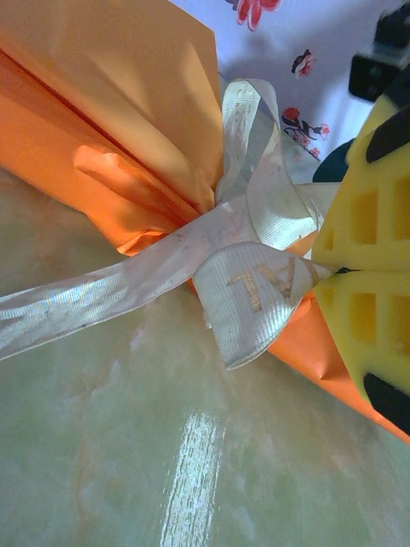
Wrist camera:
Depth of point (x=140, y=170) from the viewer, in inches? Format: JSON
{"estimate_in": 6}
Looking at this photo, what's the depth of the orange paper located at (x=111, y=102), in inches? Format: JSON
{"estimate_in": 6}
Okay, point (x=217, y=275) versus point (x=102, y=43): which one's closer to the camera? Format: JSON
{"estimate": "point (x=217, y=275)"}
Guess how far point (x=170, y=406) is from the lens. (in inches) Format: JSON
{"estimate_in": 6}
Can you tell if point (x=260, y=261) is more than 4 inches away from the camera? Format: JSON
{"estimate": false}
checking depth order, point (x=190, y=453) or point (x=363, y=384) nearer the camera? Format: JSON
{"estimate": "point (x=363, y=384)"}
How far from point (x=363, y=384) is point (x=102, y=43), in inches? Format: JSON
{"estimate_in": 7}
